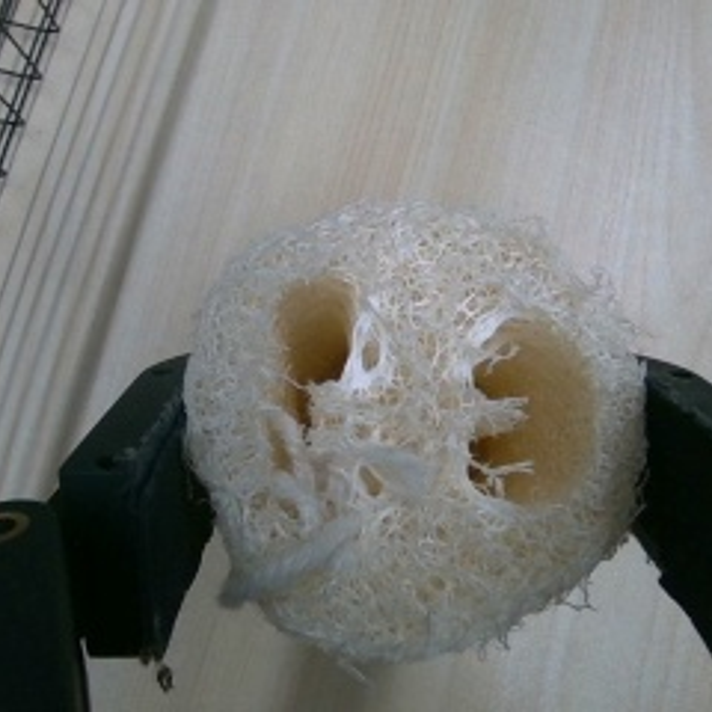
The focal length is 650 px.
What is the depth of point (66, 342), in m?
0.159
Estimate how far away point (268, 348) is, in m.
0.082
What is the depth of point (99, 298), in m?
0.160
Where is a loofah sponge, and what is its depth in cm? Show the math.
Position in the image: (413, 378)
Endpoints: (188, 433), (642, 433)
Apparent span = 642 − 188 = 454 px
True span ≈ 5.9 cm
Depth = focal length × true span / apparent span = 650 × 5.9 / 454 = 8.4 cm
